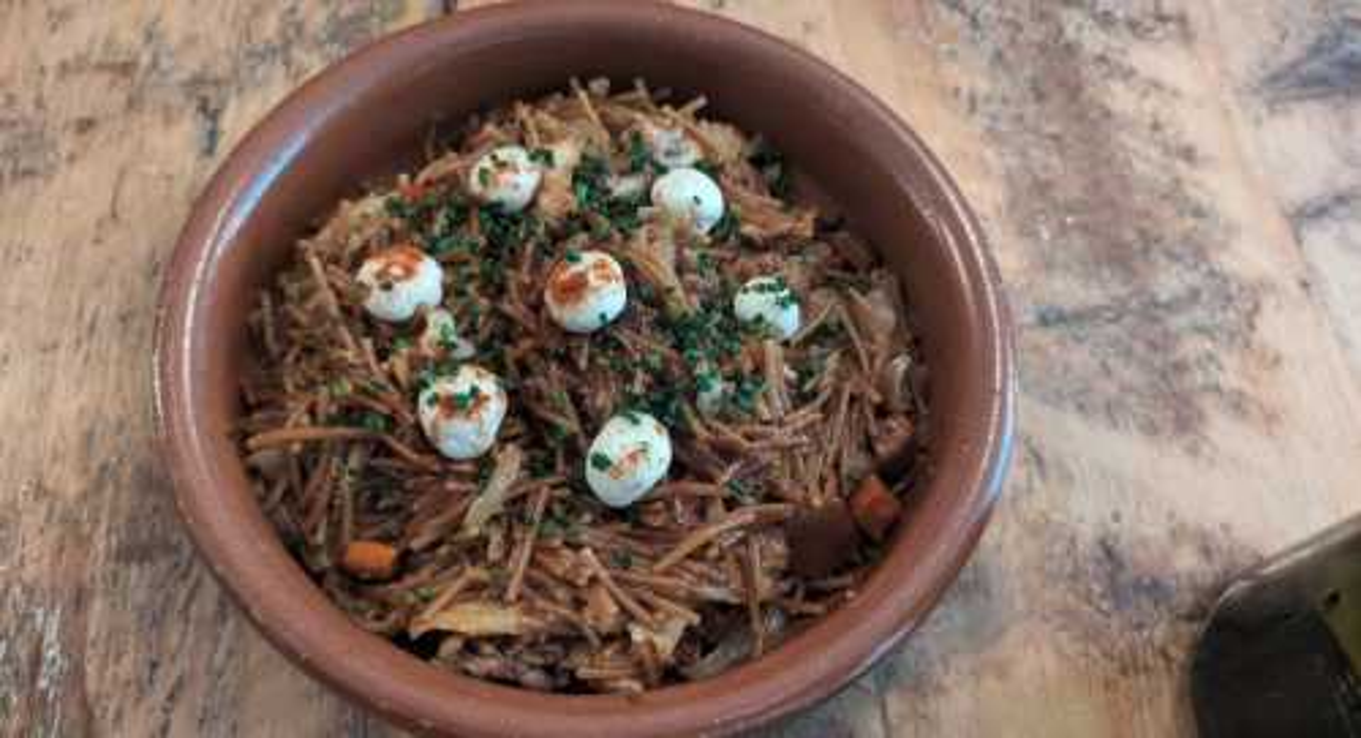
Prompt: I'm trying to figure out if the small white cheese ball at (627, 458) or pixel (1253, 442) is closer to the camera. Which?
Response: The small white cheese ball at (627, 458) is the nearer one.

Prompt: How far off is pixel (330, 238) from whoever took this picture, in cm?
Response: The depth is 47.5 cm.

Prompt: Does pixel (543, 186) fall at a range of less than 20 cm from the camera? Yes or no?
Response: No.

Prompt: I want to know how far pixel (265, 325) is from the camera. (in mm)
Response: 469 mm or so.

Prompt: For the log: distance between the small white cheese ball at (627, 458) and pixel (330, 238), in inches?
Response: Looks like 3.7 in.

